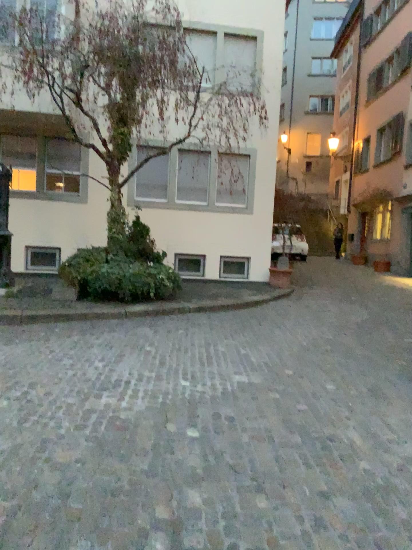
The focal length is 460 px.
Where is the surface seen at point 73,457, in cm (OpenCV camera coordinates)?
(-73, 104, 252)

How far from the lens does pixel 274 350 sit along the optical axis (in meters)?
4.86

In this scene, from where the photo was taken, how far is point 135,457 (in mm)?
2572

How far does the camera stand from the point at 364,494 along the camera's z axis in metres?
2.36

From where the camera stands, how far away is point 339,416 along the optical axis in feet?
11.0

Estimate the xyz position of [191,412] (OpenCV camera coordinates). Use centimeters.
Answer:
(-10, 103, 327)

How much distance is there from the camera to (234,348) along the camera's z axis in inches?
192

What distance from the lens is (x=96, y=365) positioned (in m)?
4.12

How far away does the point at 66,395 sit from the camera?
344cm

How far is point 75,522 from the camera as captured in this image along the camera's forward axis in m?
1.99

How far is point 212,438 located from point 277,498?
0.69m

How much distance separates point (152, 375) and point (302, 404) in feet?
4.24

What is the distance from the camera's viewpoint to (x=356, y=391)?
12.9 ft

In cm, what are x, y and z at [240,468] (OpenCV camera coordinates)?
(20, 111, 253)

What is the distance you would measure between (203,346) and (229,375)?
92cm

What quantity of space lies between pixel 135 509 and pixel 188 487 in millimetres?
319
